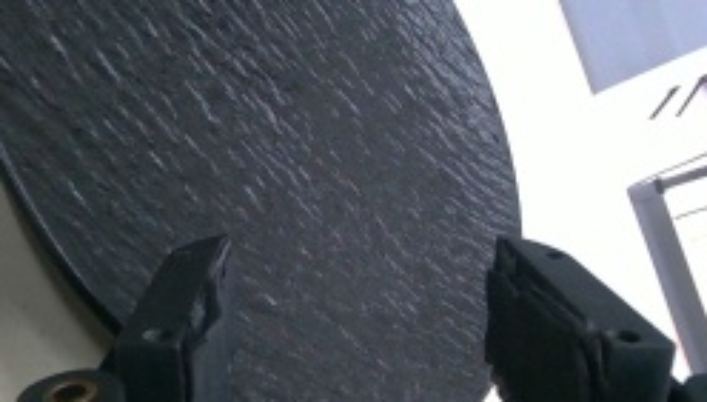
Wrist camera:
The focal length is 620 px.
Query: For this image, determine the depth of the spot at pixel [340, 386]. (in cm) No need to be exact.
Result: 15 cm
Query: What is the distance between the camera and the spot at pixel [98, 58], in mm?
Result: 132 mm
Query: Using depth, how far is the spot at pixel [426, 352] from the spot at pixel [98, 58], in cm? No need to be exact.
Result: 12 cm
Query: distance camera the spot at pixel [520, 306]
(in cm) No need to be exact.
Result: 9 cm
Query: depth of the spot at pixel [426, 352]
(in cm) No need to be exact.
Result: 18 cm
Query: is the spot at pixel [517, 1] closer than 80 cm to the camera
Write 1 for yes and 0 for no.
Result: 1
